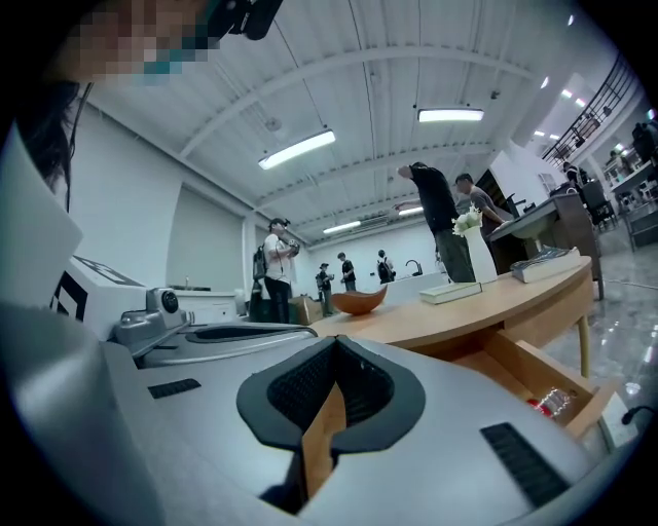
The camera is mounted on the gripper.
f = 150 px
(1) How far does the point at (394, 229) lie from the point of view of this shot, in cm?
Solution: 464.6 cm.
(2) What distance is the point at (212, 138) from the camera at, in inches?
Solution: 59.1 in.
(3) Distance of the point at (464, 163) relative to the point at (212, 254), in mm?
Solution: 5576 mm.
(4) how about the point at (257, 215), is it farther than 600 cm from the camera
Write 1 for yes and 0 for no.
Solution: 0
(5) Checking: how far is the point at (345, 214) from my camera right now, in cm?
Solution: 432.6 cm.
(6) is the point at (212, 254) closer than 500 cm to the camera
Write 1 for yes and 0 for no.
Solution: 1
